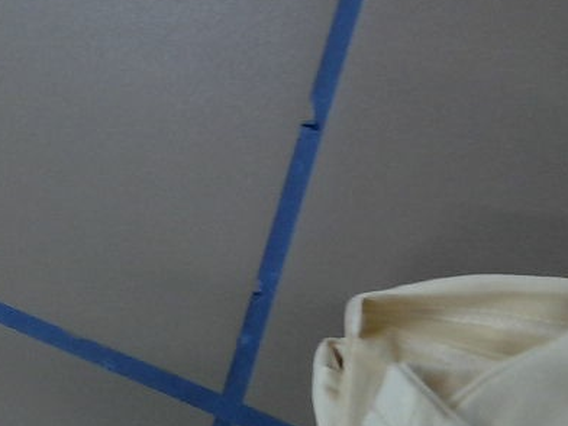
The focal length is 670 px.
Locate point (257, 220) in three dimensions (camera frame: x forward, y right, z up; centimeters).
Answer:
(28.4, -1.1, -0.3)

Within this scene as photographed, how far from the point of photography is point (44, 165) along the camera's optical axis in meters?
0.324

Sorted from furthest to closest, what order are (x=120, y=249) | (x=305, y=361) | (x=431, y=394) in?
(x=120, y=249) > (x=305, y=361) > (x=431, y=394)

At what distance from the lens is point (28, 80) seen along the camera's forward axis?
32.8 centimetres

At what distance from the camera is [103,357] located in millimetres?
308

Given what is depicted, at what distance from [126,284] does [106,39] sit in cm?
11.5

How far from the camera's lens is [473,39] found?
262 millimetres

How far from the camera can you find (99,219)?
312 mm

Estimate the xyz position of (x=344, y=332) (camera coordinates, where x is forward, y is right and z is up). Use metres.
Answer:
(0.270, 0.024, -0.048)

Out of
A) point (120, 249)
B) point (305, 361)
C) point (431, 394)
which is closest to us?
point (431, 394)

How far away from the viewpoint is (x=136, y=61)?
30.8 centimetres

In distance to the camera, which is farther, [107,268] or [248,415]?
[107,268]

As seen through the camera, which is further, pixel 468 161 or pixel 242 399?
pixel 242 399

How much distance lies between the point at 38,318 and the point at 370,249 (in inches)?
6.57

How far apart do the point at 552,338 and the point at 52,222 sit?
22.7cm

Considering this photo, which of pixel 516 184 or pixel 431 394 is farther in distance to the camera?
pixel 516 184

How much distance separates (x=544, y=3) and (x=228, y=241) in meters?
0.154

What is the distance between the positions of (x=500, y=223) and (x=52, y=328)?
0.688 ft

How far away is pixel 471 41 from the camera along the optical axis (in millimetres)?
263

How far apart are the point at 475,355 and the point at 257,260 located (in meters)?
0.100

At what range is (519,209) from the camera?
0.254 metres

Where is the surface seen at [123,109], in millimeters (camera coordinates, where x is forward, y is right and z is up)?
(310, -74, 48)

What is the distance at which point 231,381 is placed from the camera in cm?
28.6
